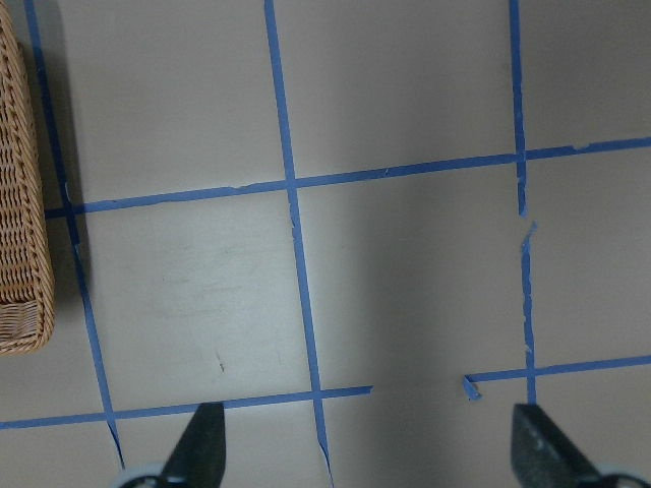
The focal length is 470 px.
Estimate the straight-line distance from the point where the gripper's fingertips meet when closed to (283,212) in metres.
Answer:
0.362

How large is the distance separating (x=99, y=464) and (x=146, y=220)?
11.80 inches

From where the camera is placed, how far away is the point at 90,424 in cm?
54.8

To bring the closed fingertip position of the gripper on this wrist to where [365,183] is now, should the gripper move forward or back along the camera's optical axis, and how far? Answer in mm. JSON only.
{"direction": "forward", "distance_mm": 338}

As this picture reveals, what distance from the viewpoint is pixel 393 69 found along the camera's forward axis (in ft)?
1.574

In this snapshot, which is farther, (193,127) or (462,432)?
(462,432)

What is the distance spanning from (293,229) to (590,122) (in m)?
0.327

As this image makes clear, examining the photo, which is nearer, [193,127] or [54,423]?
[193,127]

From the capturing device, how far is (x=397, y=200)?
501mm

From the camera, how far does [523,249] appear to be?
0.507 metres

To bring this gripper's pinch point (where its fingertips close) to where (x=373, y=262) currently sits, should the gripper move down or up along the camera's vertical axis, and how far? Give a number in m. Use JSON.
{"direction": "up", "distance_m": 0.039}

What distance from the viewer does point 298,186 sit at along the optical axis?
501 millimetres

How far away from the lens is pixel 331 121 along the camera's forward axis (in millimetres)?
489

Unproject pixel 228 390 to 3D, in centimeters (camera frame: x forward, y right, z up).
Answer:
(53.9, -11.4, -16.6)

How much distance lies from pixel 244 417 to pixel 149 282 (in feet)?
0.620

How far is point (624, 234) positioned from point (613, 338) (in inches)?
4.57

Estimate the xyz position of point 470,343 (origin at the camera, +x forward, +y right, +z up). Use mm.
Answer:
(525, 158, -108)

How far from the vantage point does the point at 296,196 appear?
1.648 feet

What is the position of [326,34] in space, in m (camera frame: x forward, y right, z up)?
(0.475, -0.002, 0.214)

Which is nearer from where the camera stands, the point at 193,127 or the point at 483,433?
the point at 193,127

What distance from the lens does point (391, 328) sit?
1.719ft

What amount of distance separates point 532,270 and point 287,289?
267 mm

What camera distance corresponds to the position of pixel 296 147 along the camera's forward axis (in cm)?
49.4

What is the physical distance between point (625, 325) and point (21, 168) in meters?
0.641

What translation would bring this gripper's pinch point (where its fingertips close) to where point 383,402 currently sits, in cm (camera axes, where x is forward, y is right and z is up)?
(37.8, 5.1, -12.1)
